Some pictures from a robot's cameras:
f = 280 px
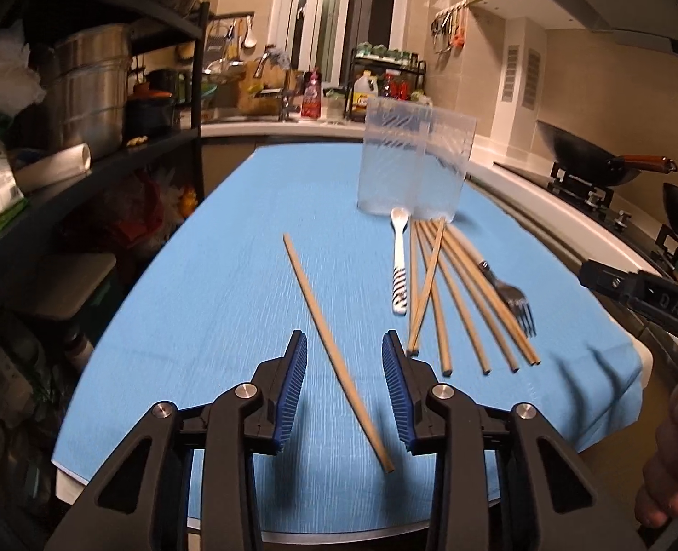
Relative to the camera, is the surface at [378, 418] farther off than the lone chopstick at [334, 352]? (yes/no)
no
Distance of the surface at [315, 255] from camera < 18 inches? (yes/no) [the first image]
yes
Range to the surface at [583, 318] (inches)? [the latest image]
about 8.4 inches
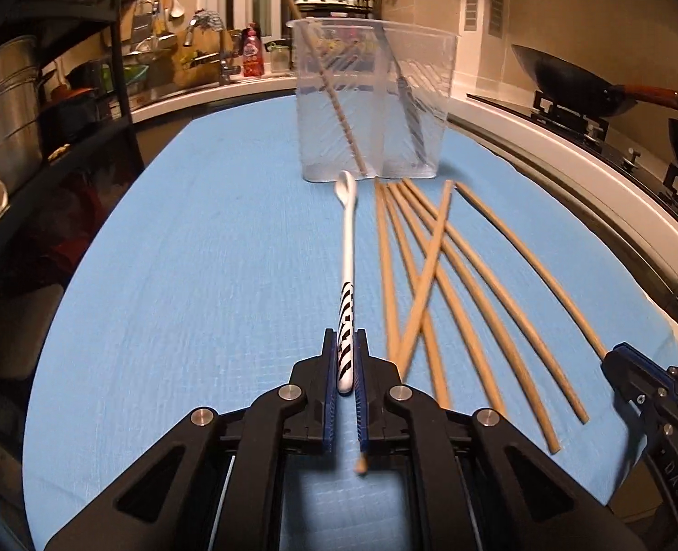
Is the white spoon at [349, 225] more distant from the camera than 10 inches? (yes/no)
no
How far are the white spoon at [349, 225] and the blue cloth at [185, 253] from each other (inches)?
about 4.8 inches
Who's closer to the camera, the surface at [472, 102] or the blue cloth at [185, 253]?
the blue cloth at [185, 253]
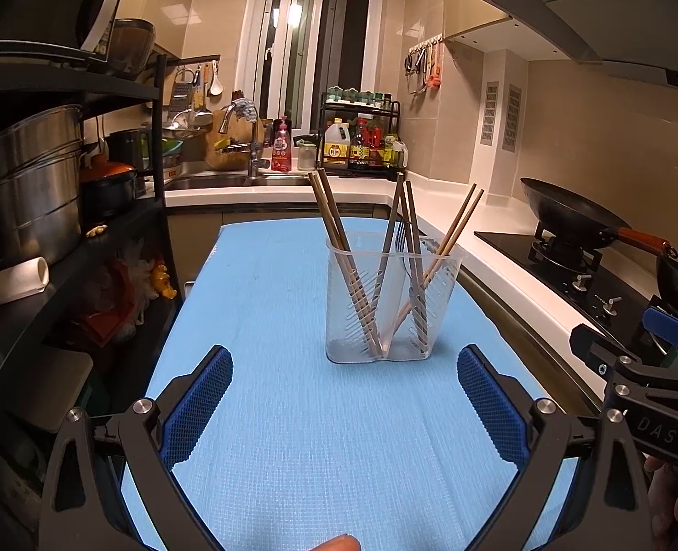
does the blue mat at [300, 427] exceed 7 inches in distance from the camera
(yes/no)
yes
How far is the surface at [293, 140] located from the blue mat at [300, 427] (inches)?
about 57.1 inches
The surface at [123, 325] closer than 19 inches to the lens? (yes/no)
no
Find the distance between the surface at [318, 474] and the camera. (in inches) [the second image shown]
about 3.5 inches
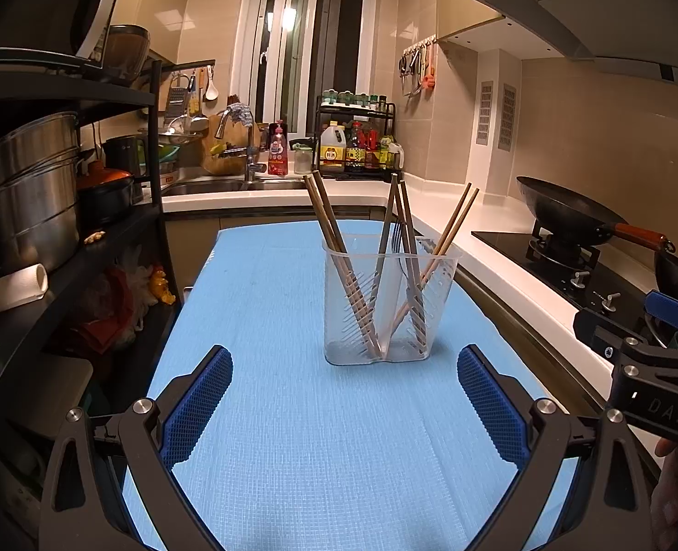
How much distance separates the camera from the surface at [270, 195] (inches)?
about 36.1 inches
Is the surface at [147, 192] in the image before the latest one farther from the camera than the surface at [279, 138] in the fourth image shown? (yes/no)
no
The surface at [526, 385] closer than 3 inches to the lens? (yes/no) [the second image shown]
no
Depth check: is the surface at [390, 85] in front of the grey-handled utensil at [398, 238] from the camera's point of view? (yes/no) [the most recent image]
no
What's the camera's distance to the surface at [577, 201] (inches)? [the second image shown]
about 10.8 inches
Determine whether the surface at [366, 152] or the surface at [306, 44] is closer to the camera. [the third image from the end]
the surface at [306, 44]
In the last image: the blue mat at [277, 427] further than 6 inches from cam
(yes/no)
yes
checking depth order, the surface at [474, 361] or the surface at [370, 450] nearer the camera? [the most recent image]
the surface at [474, 361]
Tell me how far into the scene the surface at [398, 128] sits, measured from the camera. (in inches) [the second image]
about 9.2 inches
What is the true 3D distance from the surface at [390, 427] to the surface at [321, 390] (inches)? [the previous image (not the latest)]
about 3.5 inches
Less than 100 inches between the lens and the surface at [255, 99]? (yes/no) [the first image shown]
yes
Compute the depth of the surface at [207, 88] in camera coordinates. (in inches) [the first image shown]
about 40.8 inches
